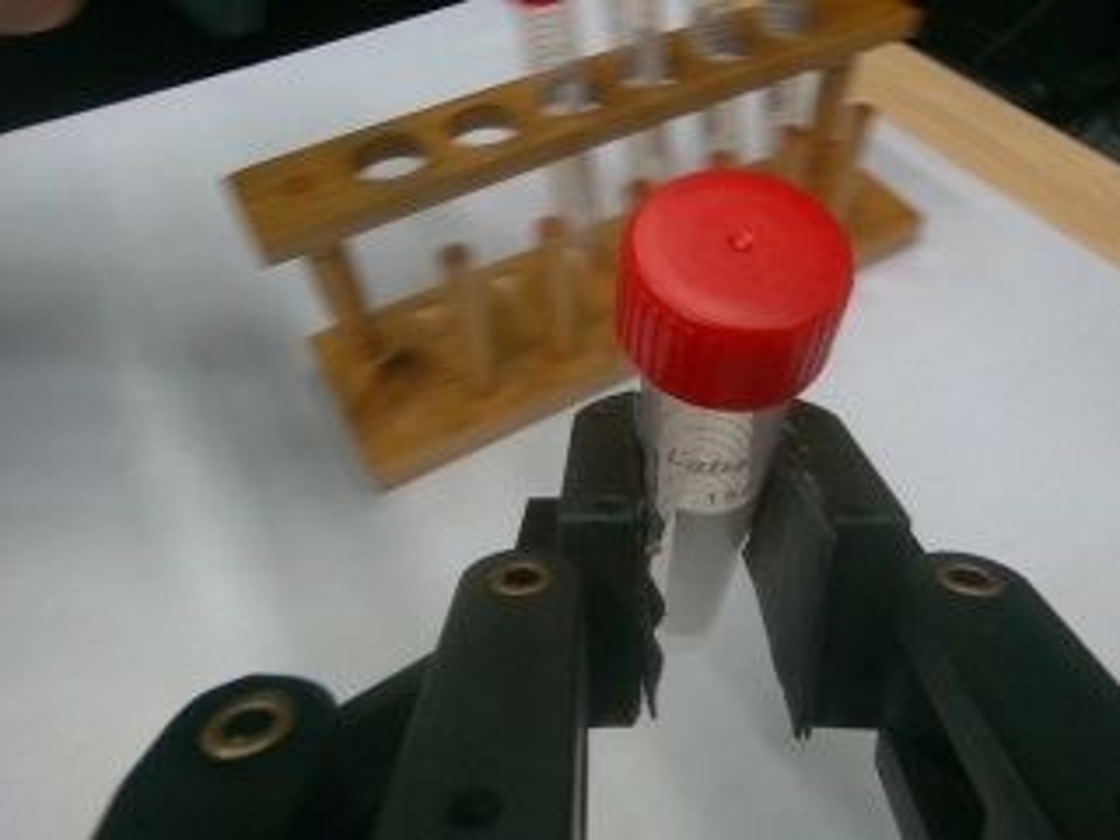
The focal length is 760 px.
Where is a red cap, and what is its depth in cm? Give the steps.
Pixel: (736, 253)
Opposite edges: (721, 409), (747, 172)
Span in pixels = √((747 - 721)² + (409 - 172)²) = 238 px
True span ≈ 1.8 cm
Distance from the camera = focal length × true span / span in pixels = 760 × 1.8 / 238 = 5.7 cm
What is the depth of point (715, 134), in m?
0.286
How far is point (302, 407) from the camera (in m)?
0.274
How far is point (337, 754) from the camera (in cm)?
5.7
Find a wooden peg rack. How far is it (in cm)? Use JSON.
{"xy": [432, 393], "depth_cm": 25.8}
